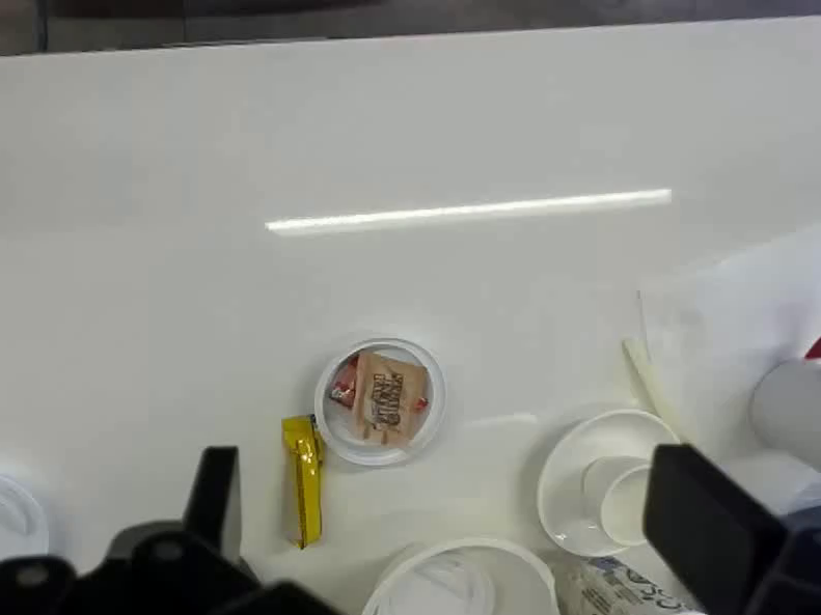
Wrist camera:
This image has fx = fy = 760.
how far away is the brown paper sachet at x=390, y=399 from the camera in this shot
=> 50.9 cm.
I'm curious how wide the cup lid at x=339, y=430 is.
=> Probably around 9.1 cm.
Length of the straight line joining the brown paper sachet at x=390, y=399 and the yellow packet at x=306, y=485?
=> I'd say 8.3 cm.
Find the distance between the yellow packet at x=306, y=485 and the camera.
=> 52.3 cm from the camera.
